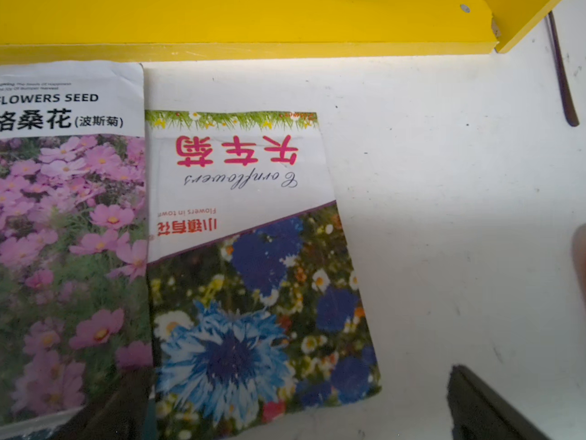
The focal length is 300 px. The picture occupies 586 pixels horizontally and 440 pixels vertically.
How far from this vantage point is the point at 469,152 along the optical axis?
0.708 feet

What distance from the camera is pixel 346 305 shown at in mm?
155

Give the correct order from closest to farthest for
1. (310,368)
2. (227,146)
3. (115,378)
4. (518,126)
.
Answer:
(115,378) → (310,368) → (227,146) → (518,126)

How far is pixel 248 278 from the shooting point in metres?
0.147

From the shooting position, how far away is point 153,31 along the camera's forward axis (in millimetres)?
170

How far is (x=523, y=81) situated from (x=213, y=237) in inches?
11.47

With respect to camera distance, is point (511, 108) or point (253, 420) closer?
point (253, 420)

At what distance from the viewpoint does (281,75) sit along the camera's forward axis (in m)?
0.196

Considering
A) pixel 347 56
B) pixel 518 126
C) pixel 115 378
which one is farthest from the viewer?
pixel 518 126

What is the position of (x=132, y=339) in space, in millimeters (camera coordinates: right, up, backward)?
(-64, -44, -124)

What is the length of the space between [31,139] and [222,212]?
89mm

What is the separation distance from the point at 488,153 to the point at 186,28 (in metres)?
0.219

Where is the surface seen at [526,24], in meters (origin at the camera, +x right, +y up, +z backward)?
(0.191, 0.149, -0.242)

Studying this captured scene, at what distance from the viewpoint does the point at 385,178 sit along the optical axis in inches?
7.46

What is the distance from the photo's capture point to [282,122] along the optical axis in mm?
183

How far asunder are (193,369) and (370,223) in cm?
11.3

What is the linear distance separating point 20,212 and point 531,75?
375 millimetres

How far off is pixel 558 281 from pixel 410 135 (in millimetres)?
129

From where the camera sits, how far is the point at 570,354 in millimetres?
182

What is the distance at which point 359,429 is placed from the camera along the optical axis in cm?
14.1

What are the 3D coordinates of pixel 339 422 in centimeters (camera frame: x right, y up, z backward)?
(2.1, -8.4, -14.0)

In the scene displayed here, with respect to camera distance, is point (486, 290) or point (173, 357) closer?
point (173, 357)

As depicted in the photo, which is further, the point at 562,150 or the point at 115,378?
the point at 562,150
